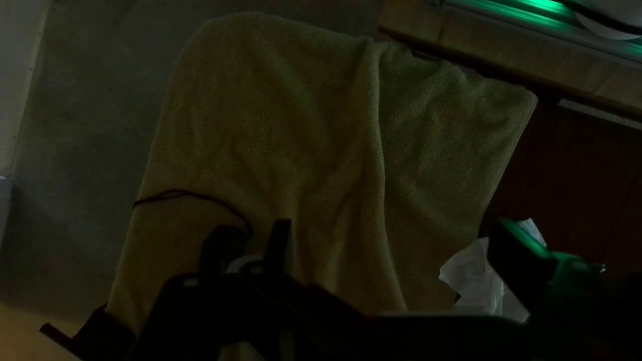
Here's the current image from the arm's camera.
range to point 34,218: 162 cm
point 135,83 or point 421,121 in front: point 421,121
closest to lens, point 389,220 or point 92,123: point 389,220
camera range to point 38,337: 165 cm
measured depth of point 609,59: 53 cm
d(point 421,121, point 38,337): 194 cm
